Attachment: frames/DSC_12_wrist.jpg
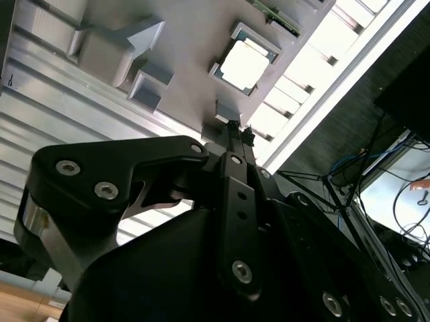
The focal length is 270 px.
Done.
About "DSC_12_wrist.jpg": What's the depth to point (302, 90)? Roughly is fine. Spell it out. thirty-three centimetres
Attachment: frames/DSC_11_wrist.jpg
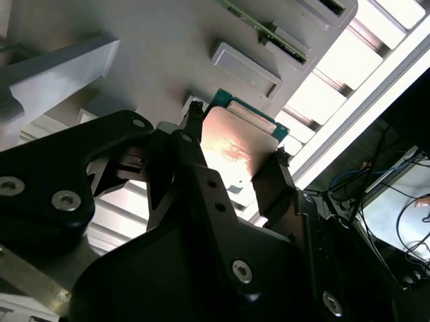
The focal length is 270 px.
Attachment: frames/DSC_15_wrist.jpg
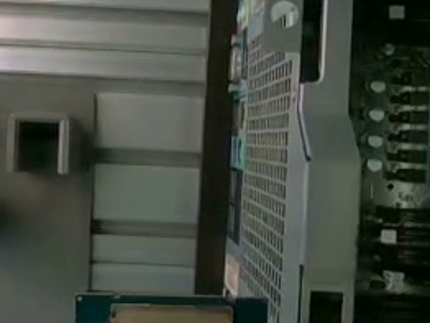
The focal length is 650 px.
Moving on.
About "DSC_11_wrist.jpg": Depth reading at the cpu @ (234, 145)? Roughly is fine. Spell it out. fourteen centimetres
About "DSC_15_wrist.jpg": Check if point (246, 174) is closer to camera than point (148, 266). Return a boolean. true
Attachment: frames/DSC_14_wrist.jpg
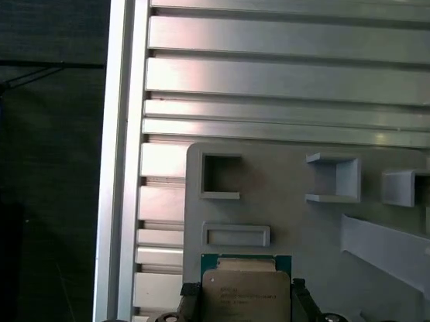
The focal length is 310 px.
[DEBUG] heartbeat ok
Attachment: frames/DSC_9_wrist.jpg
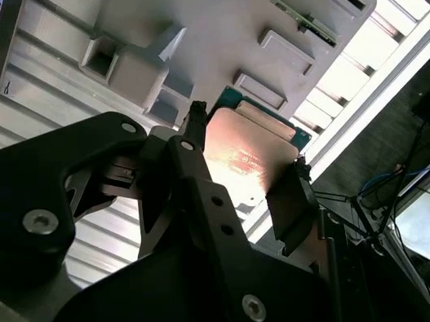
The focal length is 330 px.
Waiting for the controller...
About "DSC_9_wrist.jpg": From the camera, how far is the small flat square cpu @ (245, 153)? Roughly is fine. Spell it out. fifteen centimetres
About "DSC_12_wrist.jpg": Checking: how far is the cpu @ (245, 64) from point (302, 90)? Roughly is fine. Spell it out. nine centimetres
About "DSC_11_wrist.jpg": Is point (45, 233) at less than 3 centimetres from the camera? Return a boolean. false
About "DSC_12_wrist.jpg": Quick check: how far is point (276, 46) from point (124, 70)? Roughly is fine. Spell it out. eighteen centimetres
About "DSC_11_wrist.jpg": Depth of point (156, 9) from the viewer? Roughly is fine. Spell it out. nineteen centimetres
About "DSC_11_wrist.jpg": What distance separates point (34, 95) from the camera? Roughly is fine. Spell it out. twelve centimetres
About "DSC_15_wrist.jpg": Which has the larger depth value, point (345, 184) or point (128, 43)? point (128, 43)
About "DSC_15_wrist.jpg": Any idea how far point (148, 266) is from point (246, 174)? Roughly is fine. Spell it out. ten centimetres
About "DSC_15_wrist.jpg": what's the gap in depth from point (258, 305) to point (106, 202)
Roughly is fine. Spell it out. nineteen centimetres
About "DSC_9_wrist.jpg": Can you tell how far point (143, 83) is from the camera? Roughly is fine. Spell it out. twenty centimetres
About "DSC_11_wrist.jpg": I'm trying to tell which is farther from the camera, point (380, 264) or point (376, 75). point (376, 75)
